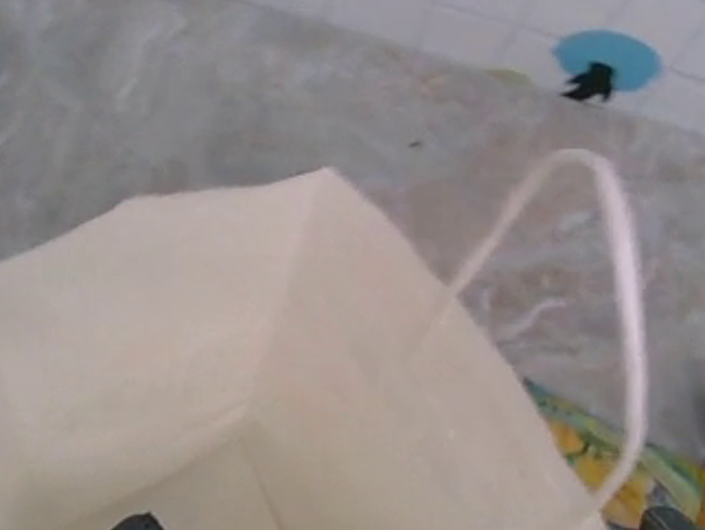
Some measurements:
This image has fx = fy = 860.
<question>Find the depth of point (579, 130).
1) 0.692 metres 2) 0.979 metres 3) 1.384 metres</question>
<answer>1)</answer>
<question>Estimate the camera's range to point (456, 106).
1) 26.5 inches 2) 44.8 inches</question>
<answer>1)</answer>
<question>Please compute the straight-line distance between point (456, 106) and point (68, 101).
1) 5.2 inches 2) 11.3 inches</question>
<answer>2)</answer>
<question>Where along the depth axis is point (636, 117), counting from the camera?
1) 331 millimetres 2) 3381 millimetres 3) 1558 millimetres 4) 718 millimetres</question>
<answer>4)</answer>
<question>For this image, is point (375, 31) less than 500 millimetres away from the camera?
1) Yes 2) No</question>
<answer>2)</answer>
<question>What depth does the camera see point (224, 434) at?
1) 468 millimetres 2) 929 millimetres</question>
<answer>1)</answer>
